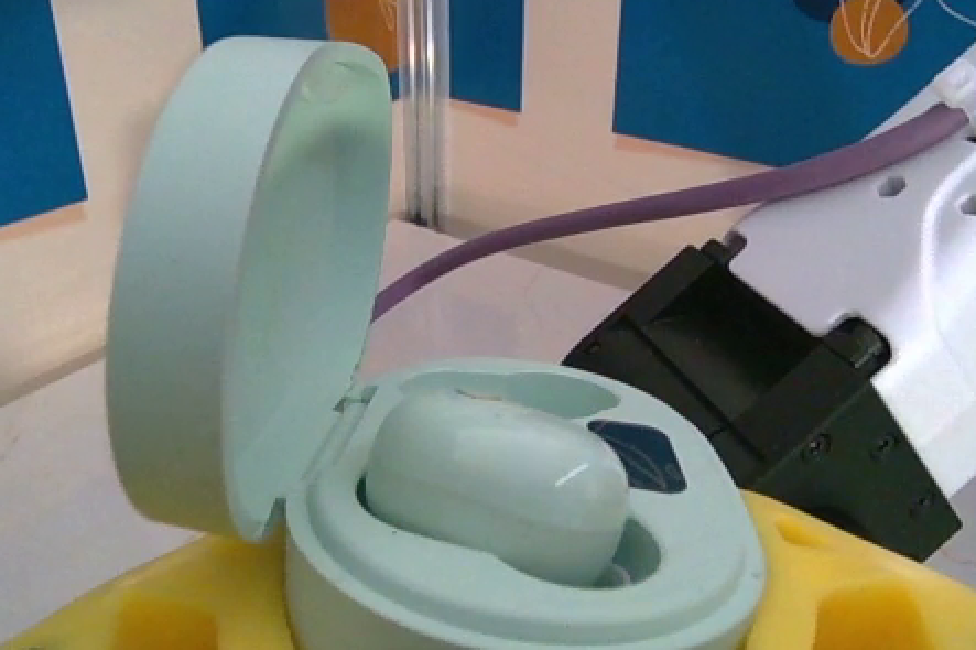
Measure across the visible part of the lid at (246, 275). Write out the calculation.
Real size ~ 3.5 cm
Edge pixels: (196, 527), (293, 40)
Apparent size = sqrt((293 - 196)**2 + (527 - 40)**2) = 497 px
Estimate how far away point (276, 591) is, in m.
0.067
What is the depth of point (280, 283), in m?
0.081
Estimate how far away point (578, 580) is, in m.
0.063
